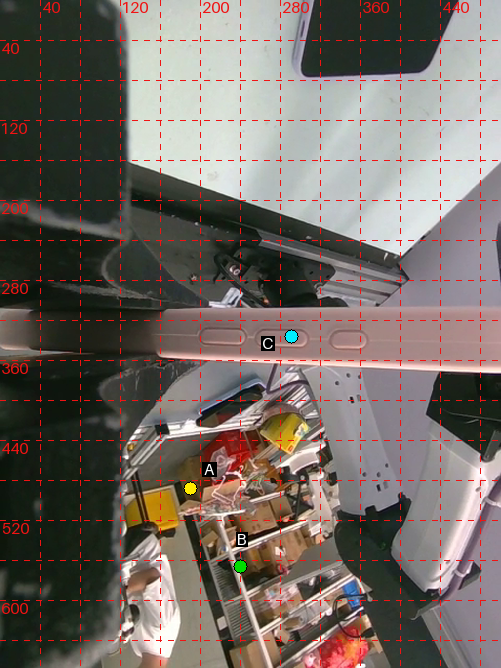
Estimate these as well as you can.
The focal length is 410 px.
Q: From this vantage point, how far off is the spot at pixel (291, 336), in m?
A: 0.09
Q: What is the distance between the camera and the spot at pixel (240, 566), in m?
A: 4.09
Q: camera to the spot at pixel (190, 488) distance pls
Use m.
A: 3.95
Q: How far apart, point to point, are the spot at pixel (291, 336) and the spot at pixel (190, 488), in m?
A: 4.18
